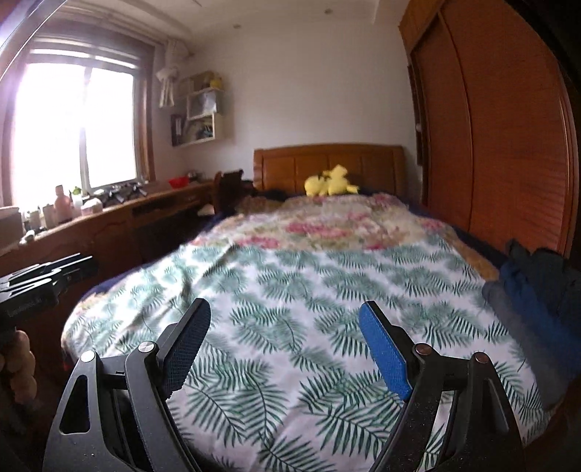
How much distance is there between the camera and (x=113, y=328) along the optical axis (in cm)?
41.3

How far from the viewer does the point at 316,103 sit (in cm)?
194.8

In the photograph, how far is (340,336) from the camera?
0.431 m

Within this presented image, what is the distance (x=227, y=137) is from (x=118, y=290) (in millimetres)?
2044

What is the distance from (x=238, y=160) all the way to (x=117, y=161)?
1270 millimetres

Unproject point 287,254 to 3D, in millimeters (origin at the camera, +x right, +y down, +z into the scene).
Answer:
(-13, 75, 893)

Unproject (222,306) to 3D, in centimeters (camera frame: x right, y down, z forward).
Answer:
(-18.1, 18.7, 56.2)

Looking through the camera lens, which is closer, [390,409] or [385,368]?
[385,368]

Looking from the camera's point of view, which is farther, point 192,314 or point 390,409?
point 390,409

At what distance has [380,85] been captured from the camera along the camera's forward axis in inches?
69.14

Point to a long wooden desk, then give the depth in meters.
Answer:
(107, 225), 1.017 meters

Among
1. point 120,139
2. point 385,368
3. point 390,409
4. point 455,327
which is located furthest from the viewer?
point 120,139

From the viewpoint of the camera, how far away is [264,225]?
1373mm

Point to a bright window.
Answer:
(71,126)

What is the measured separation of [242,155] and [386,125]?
4.964 feet

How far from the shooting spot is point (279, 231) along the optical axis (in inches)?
47.51

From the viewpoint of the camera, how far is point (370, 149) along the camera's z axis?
6.361 ft

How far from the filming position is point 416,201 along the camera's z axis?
1.725 metres

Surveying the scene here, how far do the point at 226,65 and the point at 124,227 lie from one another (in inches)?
81.45
